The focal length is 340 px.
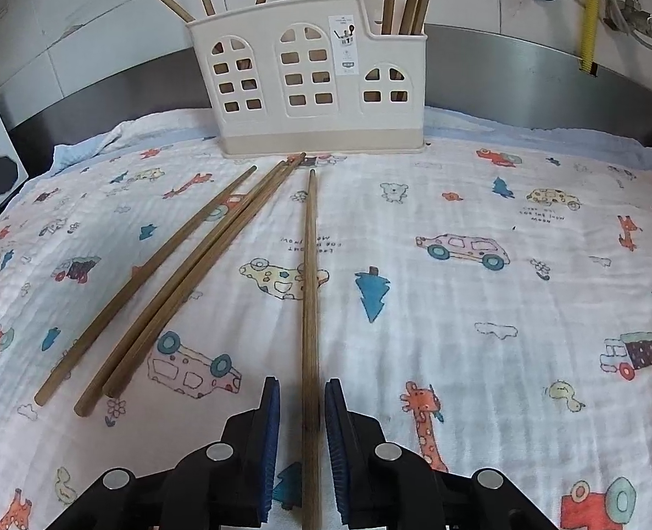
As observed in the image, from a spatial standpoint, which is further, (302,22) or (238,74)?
(238,74)

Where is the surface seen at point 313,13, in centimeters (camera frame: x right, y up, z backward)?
(-0.4, 19.0, -20.2)

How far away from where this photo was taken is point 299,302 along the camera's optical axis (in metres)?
0.164

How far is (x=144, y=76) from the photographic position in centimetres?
36.4

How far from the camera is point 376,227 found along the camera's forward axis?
0.667 ft

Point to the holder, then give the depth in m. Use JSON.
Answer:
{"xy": [311, 79], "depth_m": 0.244}

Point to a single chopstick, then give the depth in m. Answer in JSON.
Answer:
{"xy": [311, 315], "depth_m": 0.154}

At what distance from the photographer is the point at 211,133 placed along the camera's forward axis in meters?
0.366

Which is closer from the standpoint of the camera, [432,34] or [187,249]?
[187,249]

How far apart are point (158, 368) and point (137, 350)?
0.017 meters

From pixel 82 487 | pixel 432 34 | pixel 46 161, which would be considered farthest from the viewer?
pixel 46 161

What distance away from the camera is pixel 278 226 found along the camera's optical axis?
21.3 cm

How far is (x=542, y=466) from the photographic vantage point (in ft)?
0.308

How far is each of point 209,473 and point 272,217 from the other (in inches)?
6.99

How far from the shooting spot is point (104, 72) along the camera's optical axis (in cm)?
37.5

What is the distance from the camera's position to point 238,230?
212mm

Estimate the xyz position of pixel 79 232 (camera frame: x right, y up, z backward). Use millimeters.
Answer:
(-220, 37, -247)

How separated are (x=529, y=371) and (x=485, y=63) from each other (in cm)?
35.0

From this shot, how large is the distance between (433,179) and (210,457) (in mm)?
237
